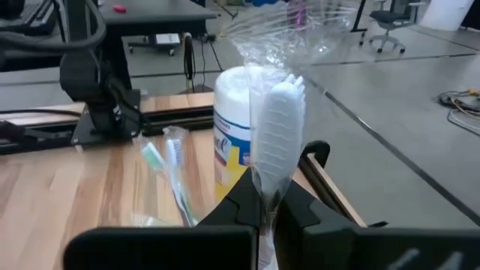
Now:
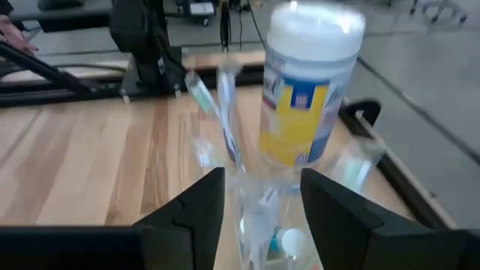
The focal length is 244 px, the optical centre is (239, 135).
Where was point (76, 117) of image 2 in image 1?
[19, 171]
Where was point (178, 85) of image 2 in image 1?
[134, 132]
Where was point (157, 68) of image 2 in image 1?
[113, 116]
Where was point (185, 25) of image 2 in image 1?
[151, 54]
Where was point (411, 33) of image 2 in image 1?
[361, 62]
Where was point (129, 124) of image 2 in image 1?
[80, 176]
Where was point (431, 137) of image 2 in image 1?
[385, 158]
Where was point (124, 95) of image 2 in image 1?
[77, 145]
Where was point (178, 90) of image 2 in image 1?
[134, 136]
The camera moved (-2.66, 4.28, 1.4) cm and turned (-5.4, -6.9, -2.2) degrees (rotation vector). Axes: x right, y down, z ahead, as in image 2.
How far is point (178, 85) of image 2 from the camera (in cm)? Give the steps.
Match in image 1: (134, 132)
Lens distortion: small
Corrected for the turn = (134, 132) rotated by (5.4, 6.9, 2.2) degrees = (167, 106)
Disparity in y = 106 − 85 = 21 px
Pixels from centre = 106 − 135 = -29 px
Depth = (focal length × move down − pixels from centre × move ahead) ÷ disparity = (244 × 4.28 − (-29) × 1.4) ÷ 21 = (1044.32 − (-40.6)) ÷ 21 = 1084.92 ÷ 21 = 51.7 cm
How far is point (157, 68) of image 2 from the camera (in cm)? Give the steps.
Match in image 1: (113, 116)
Lens distortion: small
Corrected for the turn = (113, 116) rotated by (5.4, 6.9, 2.2) degrees = (148, 90)
Disparity in y = 90 − 68 = 22 px
Pixels from centre = 90 − 135 = -45 px
Depth = (focal length × move down − pixels from centre × move ahead) ÷ disparity = (244 × 4.28 − (-45) × 1.4) ÷ 22 = (1044.32 − (-63)) ÷ 22 = 1107.32 ÷ 22 = 50.3 cm
